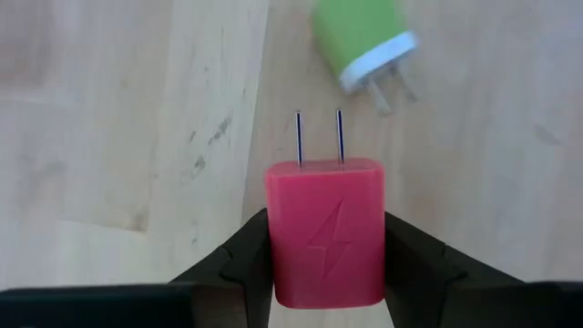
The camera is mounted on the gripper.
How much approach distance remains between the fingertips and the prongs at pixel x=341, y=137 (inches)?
~1.5 in
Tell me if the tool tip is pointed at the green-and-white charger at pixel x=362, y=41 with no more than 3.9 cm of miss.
No
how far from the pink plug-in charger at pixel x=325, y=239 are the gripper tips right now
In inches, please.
~1.2 in
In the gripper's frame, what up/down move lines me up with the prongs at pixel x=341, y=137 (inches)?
Up: 0.8 in
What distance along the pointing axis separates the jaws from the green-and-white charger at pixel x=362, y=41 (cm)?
~2.5 cm
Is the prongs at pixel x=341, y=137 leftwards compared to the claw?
No
